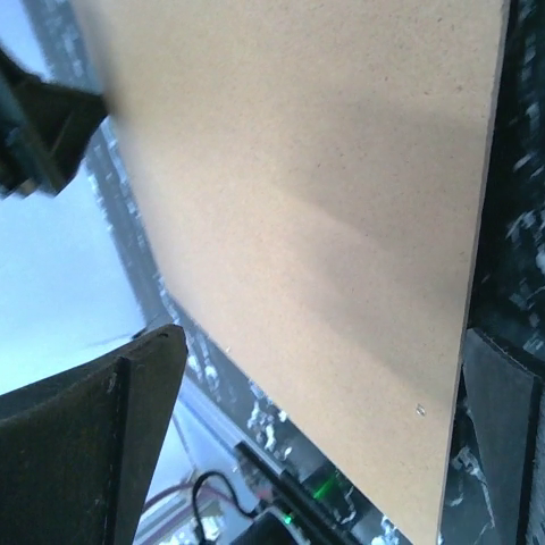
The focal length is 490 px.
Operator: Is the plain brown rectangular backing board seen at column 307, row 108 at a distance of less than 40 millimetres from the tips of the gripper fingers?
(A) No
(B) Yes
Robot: (A)
